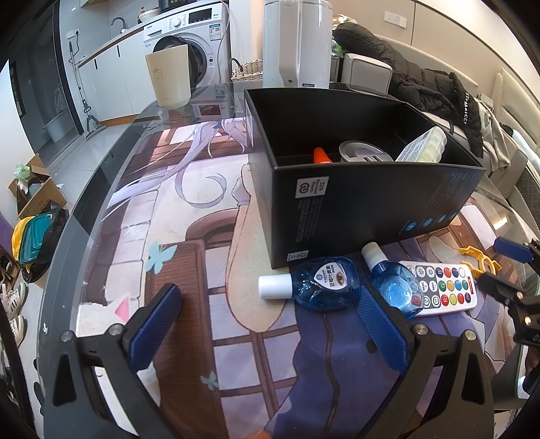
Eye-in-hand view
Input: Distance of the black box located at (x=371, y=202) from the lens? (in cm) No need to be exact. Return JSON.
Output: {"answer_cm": 9}
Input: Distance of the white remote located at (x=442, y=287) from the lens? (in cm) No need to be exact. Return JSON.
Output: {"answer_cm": 10}
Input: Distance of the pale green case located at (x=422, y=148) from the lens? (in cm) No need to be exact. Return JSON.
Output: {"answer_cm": 11}
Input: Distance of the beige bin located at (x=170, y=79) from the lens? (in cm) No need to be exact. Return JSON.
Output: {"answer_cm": 28}
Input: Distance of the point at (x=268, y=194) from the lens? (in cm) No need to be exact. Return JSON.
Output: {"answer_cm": 9}
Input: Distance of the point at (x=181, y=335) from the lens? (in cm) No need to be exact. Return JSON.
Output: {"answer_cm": 10}
